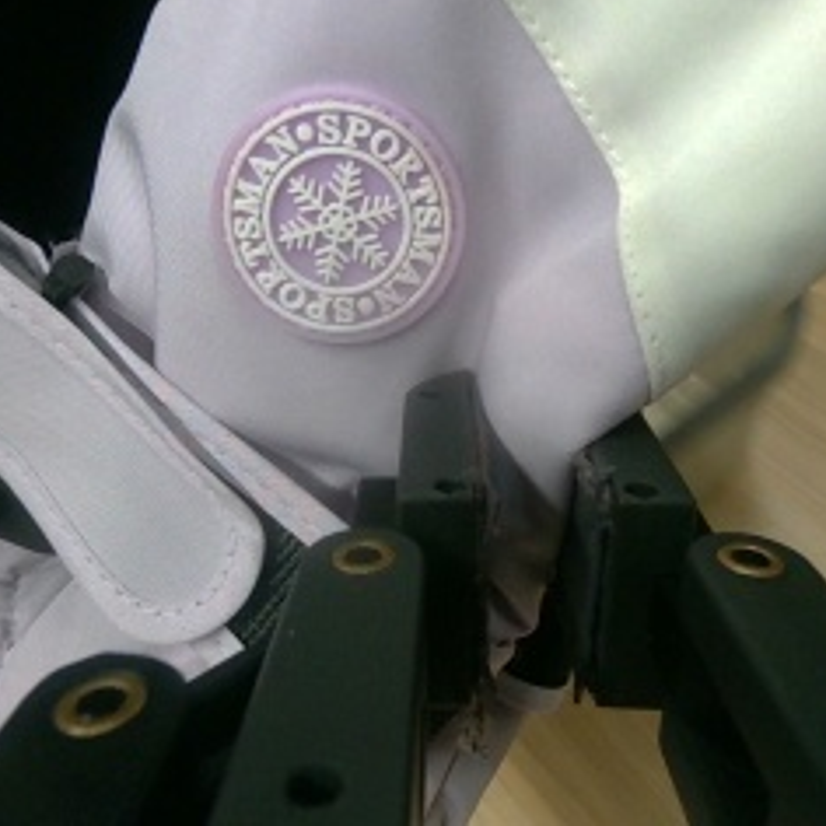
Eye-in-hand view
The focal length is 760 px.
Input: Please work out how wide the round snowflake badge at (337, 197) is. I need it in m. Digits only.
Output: 0.025
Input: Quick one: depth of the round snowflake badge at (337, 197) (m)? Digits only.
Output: 0.079
